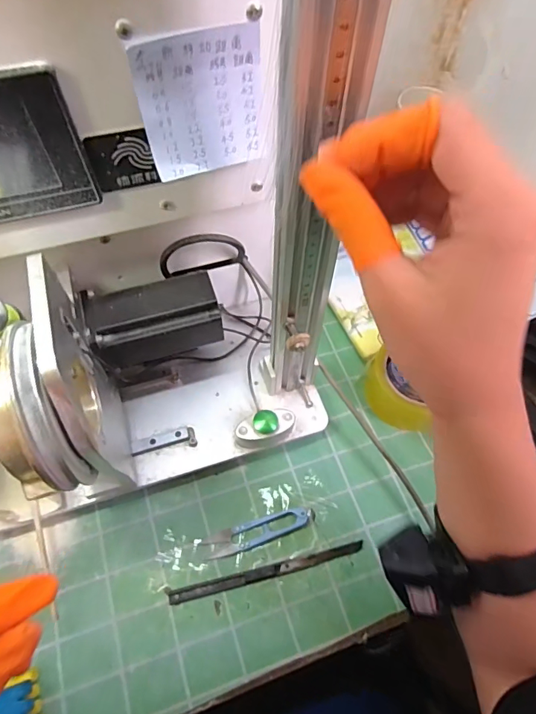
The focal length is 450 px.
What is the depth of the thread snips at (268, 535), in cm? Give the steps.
Endpoints: (208, 555), (313, 514)
Physical size ≈ 10.6 cm
Size in the image = √((313 - 208)² + (555 - 514)²) = 113 px
Distance from the camera = focal length × physical size / size in the image = 450 × 10.6 / 113 = 42.2 cm
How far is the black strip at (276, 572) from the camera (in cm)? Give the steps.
Endpoints: (167, 598), (363, 548)
Physical size ≈ 18.3 cm
Size in the image = √((363 - 167)² + (598 - 548)²) = 202 px
Distance from the camera = focal length × physical size / size in the image = 450 × 18.3 / 202 = 40.8 cm
